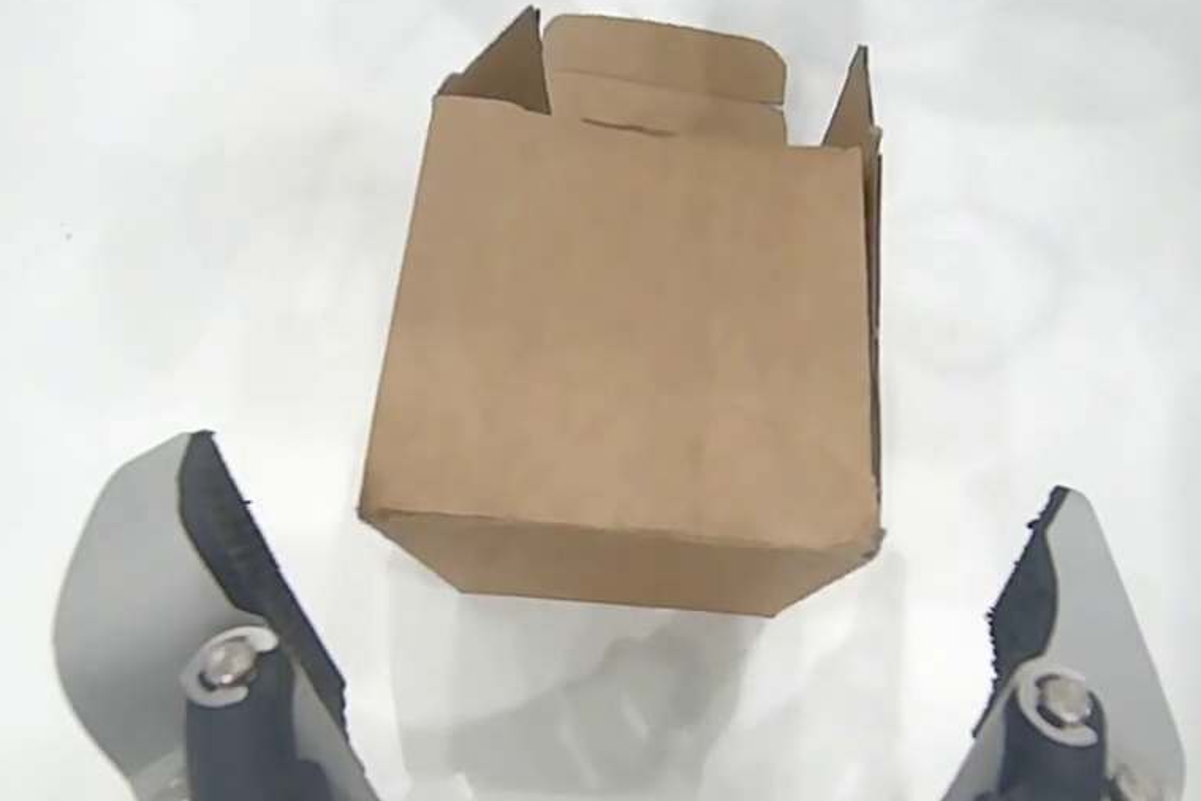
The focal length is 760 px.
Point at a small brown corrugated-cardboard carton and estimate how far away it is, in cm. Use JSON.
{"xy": [641, 358], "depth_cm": 12.0}
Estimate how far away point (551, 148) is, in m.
0.134
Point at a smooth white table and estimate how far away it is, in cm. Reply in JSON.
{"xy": [87, 87], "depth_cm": 22.5}
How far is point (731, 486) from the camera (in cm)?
11.5
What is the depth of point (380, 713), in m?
0.179
